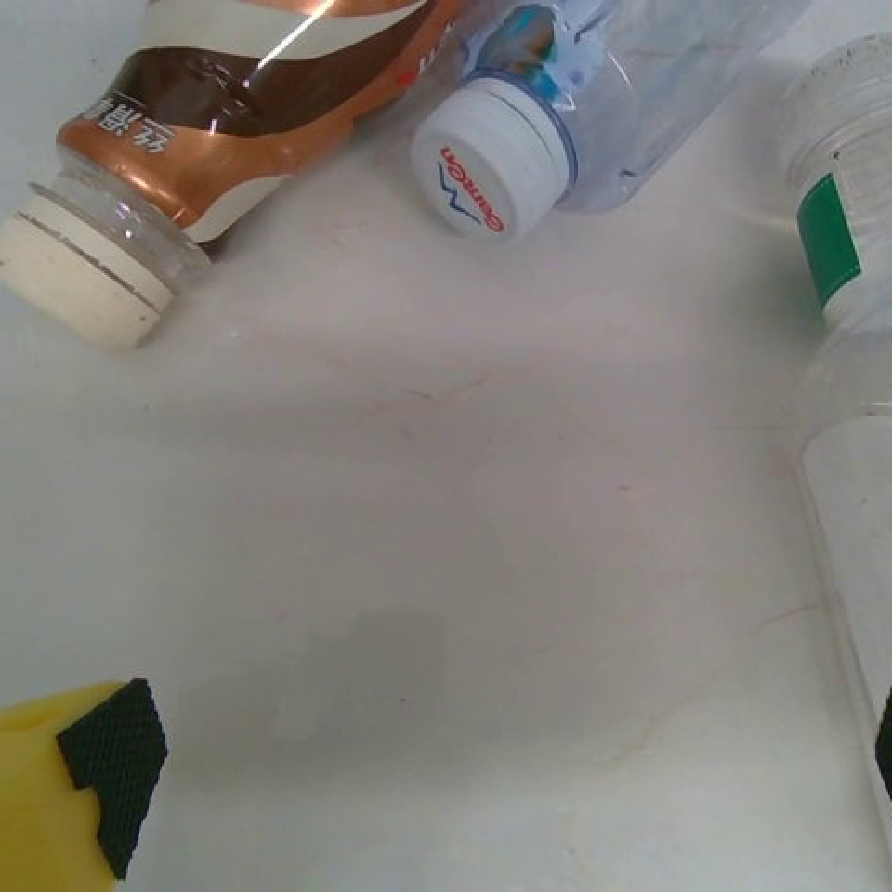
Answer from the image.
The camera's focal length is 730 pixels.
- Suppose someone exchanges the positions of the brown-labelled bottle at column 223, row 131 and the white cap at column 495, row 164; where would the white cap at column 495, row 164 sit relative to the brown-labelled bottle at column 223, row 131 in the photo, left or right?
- Left.
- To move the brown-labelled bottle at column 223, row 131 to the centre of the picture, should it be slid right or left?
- Right.
